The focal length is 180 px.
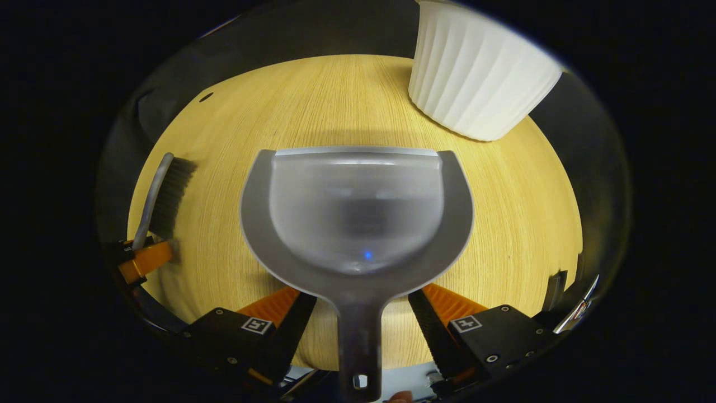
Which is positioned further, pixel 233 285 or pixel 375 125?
pixel 375 125

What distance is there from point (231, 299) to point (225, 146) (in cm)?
22.8

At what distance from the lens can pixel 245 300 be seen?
147mm

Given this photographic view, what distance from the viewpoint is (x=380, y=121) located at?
0.21 metres

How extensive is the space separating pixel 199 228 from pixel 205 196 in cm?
4.8

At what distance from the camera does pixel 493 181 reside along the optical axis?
0.19 m

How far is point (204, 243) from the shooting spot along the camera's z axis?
6.34 inches

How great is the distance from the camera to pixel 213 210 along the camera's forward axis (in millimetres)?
172

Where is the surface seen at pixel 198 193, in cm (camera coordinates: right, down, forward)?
(-20.9, -3.8, 17.7)

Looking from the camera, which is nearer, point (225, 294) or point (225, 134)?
point (225, 294)

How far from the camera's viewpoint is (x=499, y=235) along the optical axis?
0.17 meters

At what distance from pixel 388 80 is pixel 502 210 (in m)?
0.31

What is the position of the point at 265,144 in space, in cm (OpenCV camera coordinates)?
(-11.2, -10.7, 19.7)

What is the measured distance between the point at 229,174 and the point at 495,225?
0.33 meters

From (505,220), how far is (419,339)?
0.611 ft

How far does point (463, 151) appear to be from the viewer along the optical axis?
20.0cm

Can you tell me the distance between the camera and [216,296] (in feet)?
0.48

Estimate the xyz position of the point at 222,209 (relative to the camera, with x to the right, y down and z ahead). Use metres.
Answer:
(-0.152, -0.013, 0.173)

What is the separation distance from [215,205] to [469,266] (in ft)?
0.97

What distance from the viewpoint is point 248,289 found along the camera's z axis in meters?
0.15

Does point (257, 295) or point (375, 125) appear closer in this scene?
point (257, 295)
